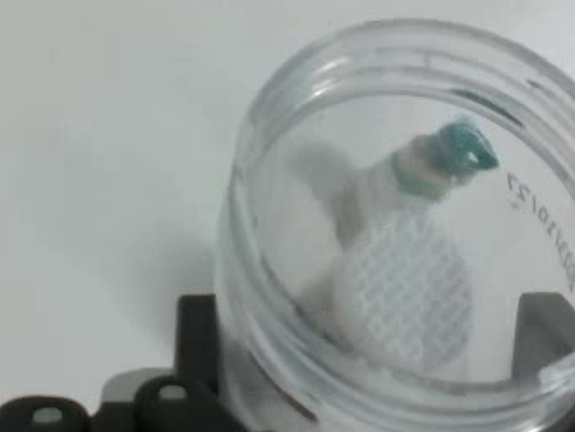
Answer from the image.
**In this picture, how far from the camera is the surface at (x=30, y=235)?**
48.5 cm.

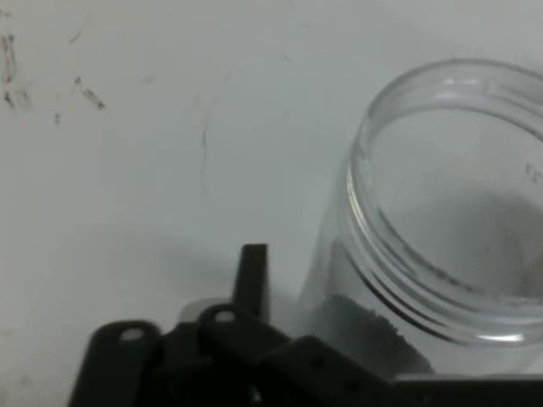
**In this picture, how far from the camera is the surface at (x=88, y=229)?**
33.0 cm.

